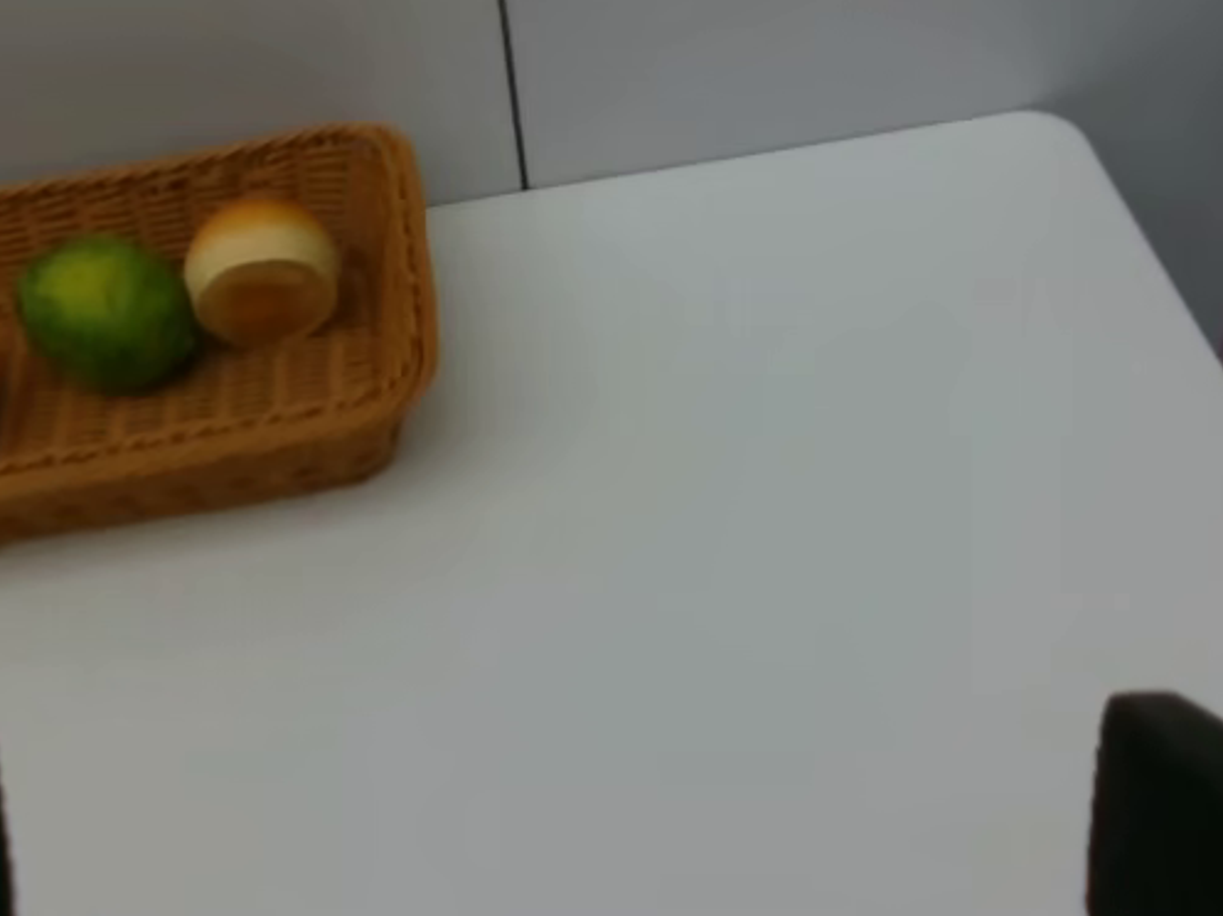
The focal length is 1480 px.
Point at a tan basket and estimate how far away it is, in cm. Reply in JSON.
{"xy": [294, 419], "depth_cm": 57.0}
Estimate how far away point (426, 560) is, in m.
0.591
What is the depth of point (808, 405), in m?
0.621
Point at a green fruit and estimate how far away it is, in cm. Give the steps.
Position in the image: (102, 309)
Edge pixels: (72, 243), (144, 388)
Size in the image = √((144 − 72)² + (388 − 243)²) = 162 px
True size ≈ 7.0 cm
Distance = focal length × true size / size in the image = 1480 × 7.0 / 162 = 64.0 cm
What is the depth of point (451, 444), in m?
0.635
